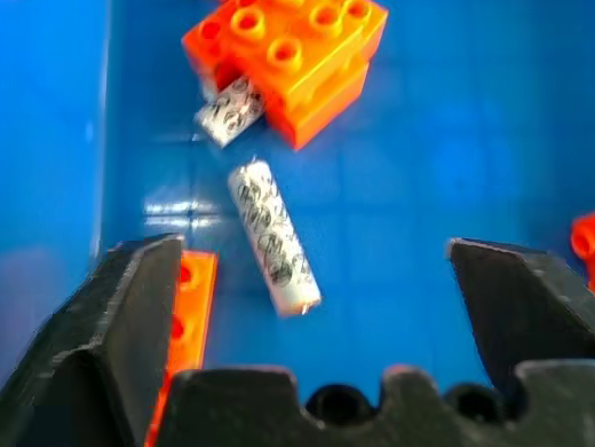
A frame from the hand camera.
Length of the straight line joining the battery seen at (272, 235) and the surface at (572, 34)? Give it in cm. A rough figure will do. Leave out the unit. 15
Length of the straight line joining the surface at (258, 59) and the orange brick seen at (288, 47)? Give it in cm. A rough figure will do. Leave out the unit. 1
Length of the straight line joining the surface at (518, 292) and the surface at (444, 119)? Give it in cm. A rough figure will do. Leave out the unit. 11
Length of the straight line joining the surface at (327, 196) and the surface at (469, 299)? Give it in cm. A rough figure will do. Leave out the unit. 8
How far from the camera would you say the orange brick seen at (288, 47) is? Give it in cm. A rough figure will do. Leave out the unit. 14
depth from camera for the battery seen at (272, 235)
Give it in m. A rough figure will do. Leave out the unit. 0.14
